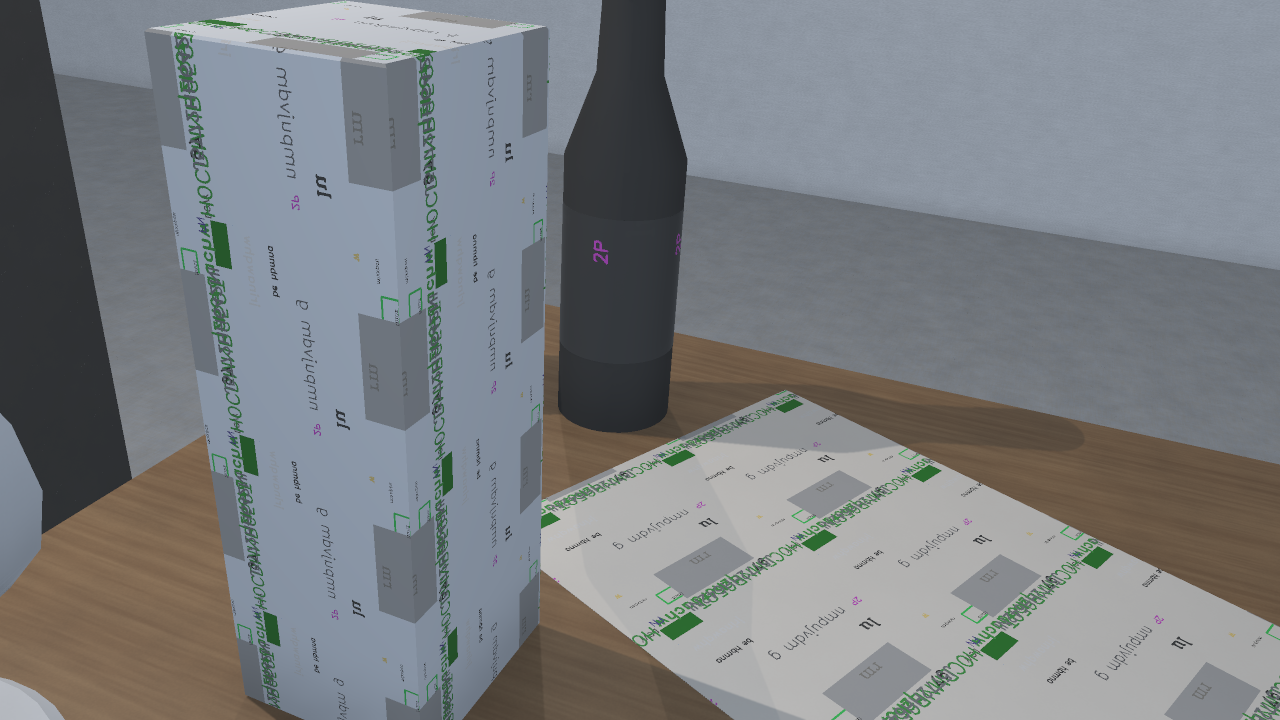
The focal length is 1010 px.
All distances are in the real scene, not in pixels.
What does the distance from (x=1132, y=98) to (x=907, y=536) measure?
2.610 metres

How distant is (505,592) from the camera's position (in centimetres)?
35.4

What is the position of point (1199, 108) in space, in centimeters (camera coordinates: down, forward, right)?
(-64.9, 261.3, 144.5)

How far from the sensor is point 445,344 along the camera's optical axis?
279mm

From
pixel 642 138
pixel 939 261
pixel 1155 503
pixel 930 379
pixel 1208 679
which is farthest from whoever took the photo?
pixel 939 261

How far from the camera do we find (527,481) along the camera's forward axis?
35.0cm

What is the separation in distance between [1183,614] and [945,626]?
0.342ft

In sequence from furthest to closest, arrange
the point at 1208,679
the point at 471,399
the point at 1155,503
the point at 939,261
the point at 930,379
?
the point at 939,261 > the point at 930,379 > the point at 1155,503 > the point at 1208,679 > the point at 471,399

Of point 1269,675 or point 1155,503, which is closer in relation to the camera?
point 1269,675

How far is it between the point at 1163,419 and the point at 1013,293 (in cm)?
60.8

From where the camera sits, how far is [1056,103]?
2.729 m

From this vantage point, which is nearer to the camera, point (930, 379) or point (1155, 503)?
point (1155, 503)

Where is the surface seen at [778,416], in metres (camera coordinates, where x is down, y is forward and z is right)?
(0.031, 0.550, 0.075)

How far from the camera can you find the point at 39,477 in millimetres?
837

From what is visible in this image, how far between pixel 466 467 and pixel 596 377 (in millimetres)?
209

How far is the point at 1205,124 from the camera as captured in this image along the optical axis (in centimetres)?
262.3

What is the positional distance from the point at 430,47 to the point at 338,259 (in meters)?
0.058

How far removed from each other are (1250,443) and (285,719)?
192.0 centimetres

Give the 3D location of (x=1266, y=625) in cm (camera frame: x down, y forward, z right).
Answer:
(10.9, 41.5, 25.7)

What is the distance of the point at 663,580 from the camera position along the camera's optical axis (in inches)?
16.49

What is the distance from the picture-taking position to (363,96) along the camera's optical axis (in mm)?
233

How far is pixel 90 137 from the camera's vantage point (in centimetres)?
317.9
